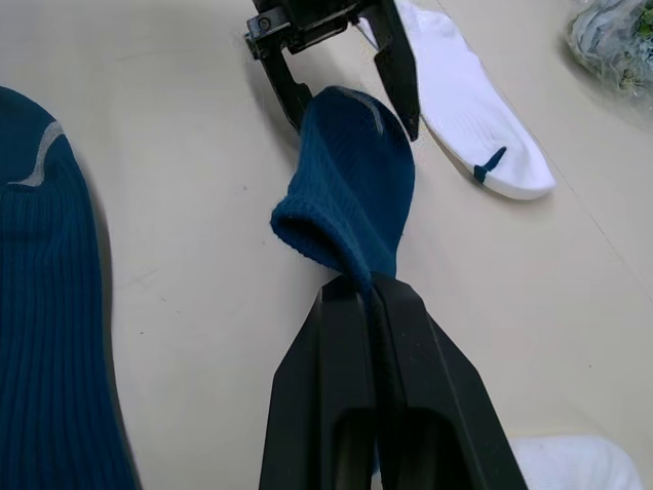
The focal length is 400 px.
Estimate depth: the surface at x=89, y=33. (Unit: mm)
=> 231mm
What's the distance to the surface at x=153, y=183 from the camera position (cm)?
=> 19.0cm
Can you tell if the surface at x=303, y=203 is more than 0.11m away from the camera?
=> no
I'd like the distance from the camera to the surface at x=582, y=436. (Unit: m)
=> 0.176m
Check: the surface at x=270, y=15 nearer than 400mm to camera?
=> yes
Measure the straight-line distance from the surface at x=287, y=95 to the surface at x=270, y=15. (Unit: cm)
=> 3.9cm
